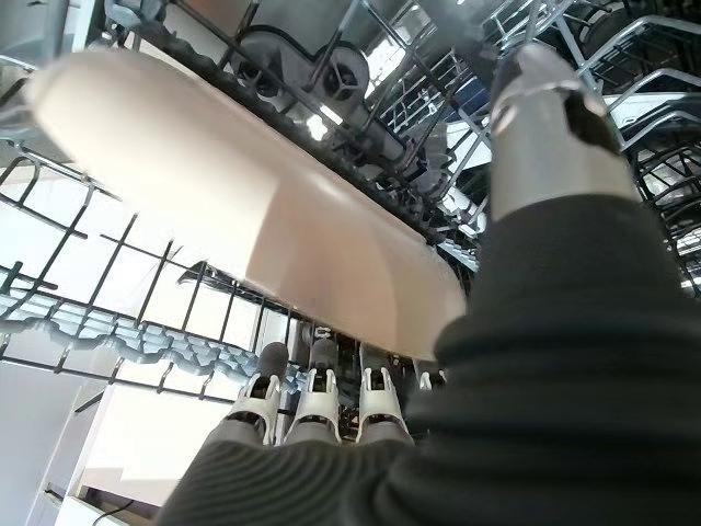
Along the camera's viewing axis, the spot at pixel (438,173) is 24.0 centimetres out.
